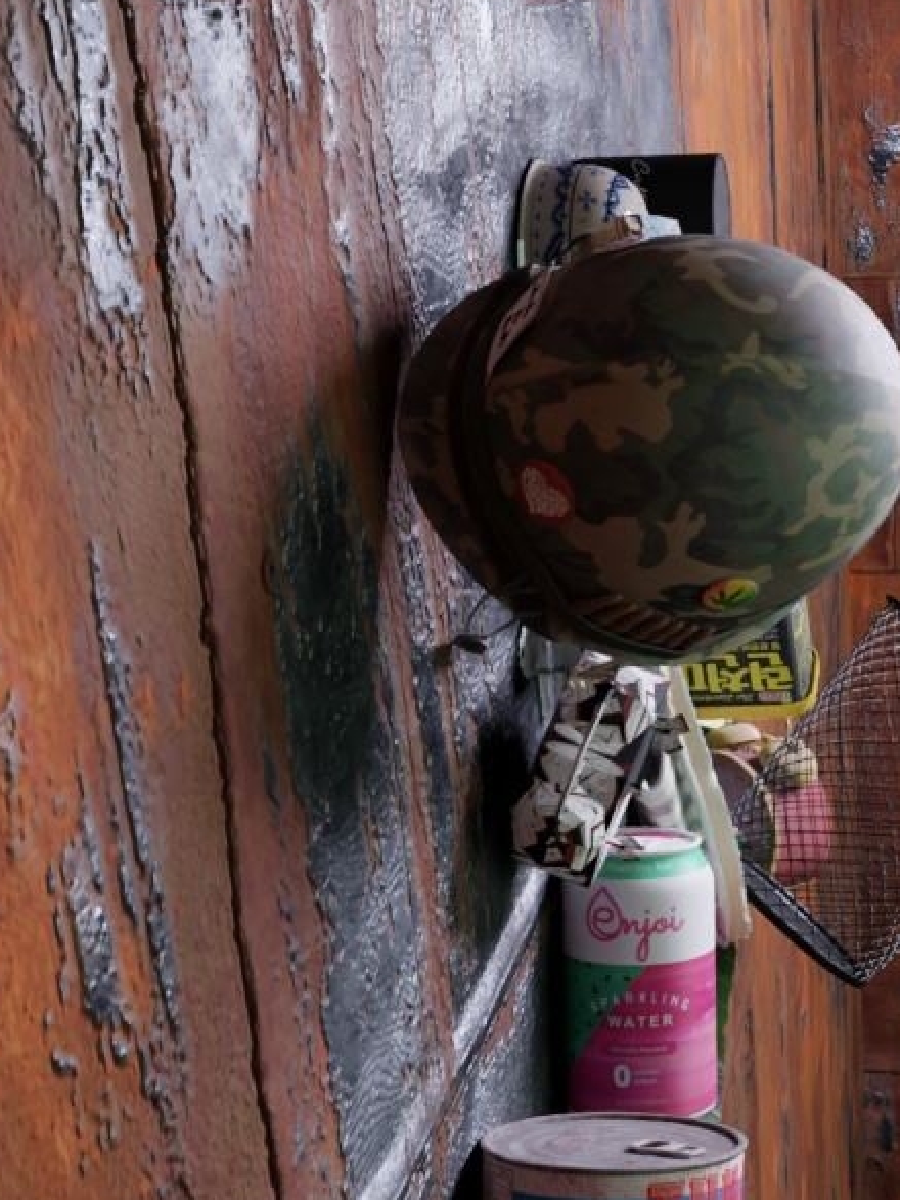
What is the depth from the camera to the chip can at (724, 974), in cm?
129.8
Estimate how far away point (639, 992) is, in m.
1.047
